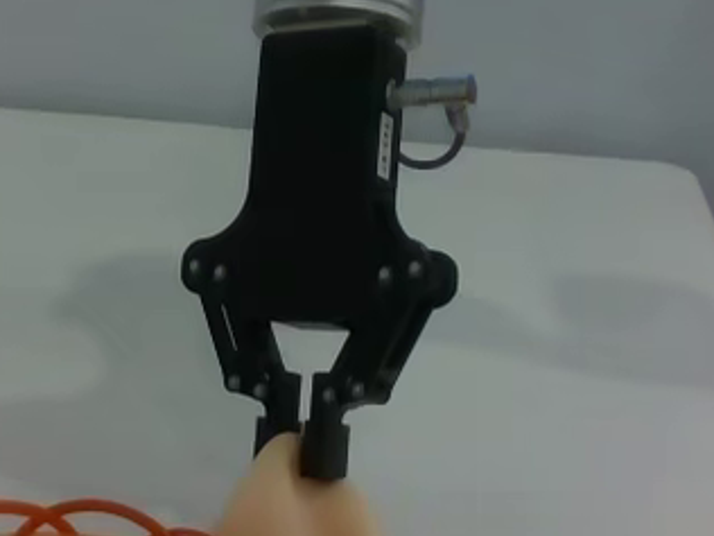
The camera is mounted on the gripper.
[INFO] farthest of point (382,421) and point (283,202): point (382,421)
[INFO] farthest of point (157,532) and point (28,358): point (28,358)
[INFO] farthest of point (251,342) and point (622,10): point (622,10)
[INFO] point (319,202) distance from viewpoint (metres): 0.402
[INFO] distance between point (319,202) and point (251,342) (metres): 0.051
